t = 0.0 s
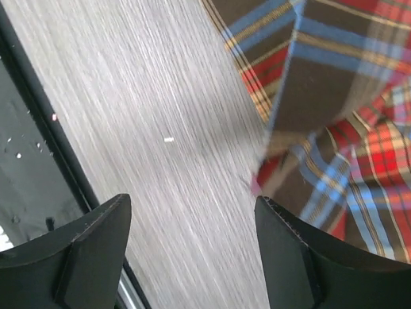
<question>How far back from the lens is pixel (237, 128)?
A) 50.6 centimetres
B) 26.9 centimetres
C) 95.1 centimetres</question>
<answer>B</answer>
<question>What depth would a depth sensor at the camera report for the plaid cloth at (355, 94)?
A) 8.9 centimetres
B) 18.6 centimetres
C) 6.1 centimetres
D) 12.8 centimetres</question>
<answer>B</answer>
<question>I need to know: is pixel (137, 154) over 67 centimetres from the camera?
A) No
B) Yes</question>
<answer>A</answer>
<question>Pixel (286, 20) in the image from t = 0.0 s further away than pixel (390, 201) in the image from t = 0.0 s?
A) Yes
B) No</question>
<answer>B</answer>
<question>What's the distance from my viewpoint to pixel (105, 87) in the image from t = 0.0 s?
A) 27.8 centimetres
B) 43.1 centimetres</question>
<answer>A</answer>
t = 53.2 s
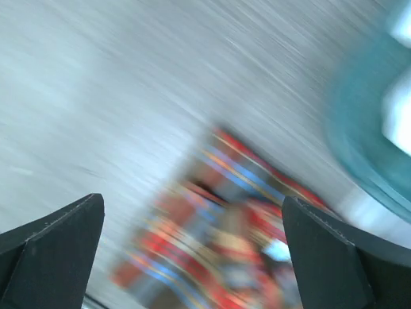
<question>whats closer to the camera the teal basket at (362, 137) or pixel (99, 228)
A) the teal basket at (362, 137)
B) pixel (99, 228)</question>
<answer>B</answer>
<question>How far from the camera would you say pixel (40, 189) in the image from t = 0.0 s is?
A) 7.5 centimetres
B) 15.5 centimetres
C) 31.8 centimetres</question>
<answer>C</answer>
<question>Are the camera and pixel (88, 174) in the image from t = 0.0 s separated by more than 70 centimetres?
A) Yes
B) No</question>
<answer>B</answer>
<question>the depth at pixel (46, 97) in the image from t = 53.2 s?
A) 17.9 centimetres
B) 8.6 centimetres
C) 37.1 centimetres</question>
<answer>C</answer>
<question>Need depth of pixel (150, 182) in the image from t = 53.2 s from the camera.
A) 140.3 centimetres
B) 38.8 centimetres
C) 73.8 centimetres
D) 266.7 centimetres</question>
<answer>B</answer>
